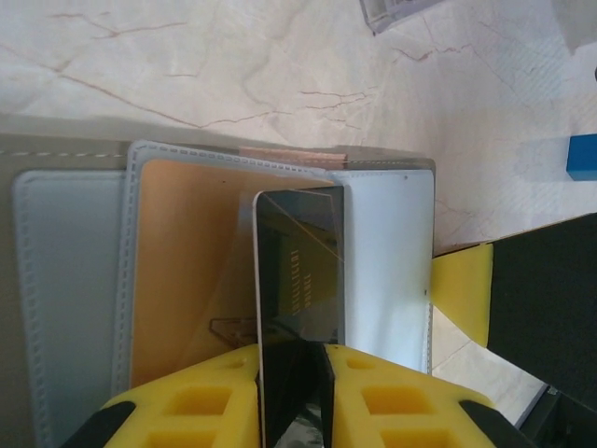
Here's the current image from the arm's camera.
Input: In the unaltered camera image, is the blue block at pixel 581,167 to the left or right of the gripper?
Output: right
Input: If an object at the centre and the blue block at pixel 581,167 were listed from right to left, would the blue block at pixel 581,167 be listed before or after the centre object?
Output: before
